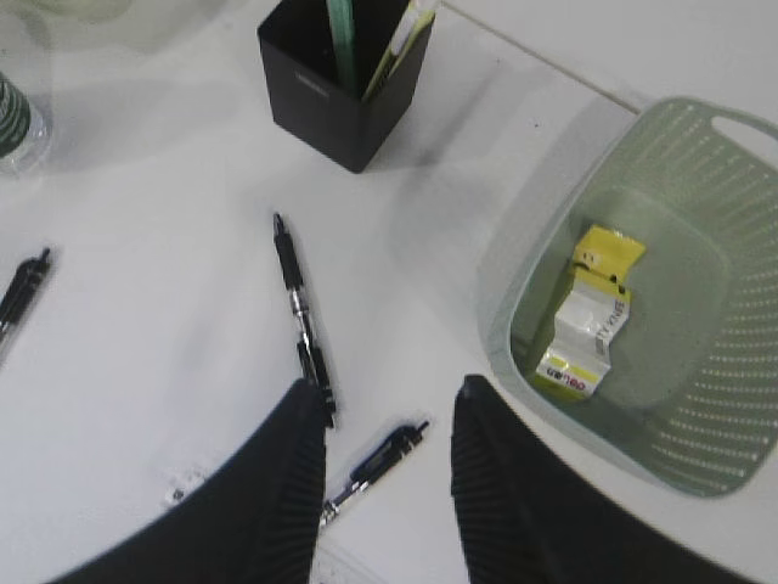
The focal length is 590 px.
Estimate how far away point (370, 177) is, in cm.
41.8
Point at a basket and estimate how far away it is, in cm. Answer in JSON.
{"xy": [682, 413], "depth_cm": 38.0}
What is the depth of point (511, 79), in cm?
44.8
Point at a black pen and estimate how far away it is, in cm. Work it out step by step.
Location: (311, 359)
Edge pixels: (273, 216), (330, 428)
Size in pixels = √((330 − 273)² + (428 − 216)²) = 220 px
Actual size ≈ 14.2 cm
Depth = focal length × actual size ÷ size in pixels = 590 × 14.2 ÷ 220 = 38.1 cm
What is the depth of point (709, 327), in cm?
40.8
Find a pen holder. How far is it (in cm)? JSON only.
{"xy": [311, 106], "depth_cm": 35.9}
